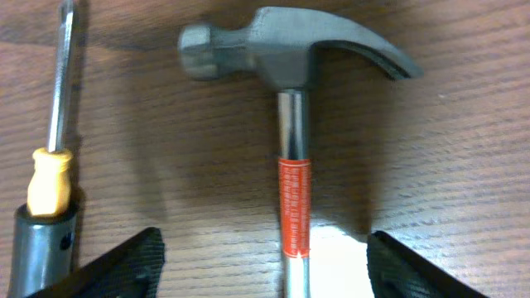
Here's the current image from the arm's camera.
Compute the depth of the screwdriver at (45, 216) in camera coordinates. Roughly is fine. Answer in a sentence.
The depth is 95 millimeters.
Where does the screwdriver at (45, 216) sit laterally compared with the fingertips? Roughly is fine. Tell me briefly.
For the screwdriver at (45, 216): 79 millimeters to the left.
